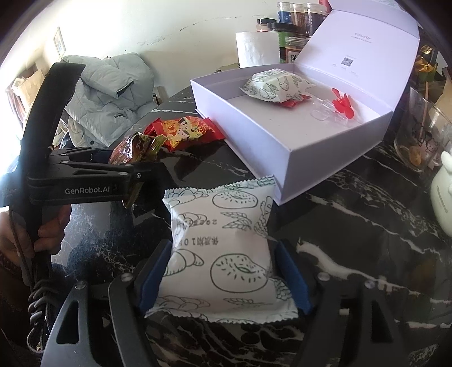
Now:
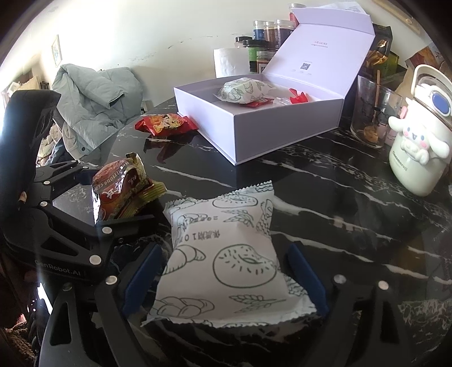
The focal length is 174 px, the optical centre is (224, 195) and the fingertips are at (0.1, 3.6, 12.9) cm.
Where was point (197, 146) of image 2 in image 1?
[227, 167]
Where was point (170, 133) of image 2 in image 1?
[190, 144]
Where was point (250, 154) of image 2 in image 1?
[297, 188]
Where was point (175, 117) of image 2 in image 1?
[194, 123]
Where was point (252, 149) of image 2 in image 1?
[300, 183]
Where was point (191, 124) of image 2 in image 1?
[216, 130]
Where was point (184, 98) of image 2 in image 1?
[204, 97]
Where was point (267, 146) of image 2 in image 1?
[316, 176]
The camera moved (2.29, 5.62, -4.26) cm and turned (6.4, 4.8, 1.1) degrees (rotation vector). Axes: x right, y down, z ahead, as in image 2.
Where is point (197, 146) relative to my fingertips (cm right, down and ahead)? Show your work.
Match in image 1: (227, 167)
Lens distortion: small
With the camera's turn undone = (227, 167) rotated by (-6.4, -4.8, -1.1) degrees = (212, 187)
Parallax in y = 187 - 146 = 41 px
Pixels from centre = 187 - 195 = -8 px
Depth = (focal length * move down - pixels from centre * move ahead) / parallax = (174 * 5.62 - (-8) * (-4.26)) / 41 = (977.88 - 34.08) / 41 = 943.8 / 41 = 23.0 cm
Right of the camera ~ -3.7 cm
Down from the camera ~ -6.7 cm
Offset = (right, down, depth) - fingertips = (-3.7, -6.7, 23.0) - (0.1, 3.6, 12.9) = (-3.8, -10.3, 10.1) cm
Between the fingers? no
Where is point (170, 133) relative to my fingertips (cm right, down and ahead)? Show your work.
Match in image 1: (190, 144)
Lens distortion: too large to triangulate
Depth ~ 24.2 cm
Right of the camera ~ -8.1 cm
Down from the camera ~ -9.4 cm
Offset = (right, down, depth) - fingertips = (-8.1, -9.4, 24.2) - (0.1, 3.6, 12.9) = (-8.2, -13.0, 11.3) cm
Between the fingers? no
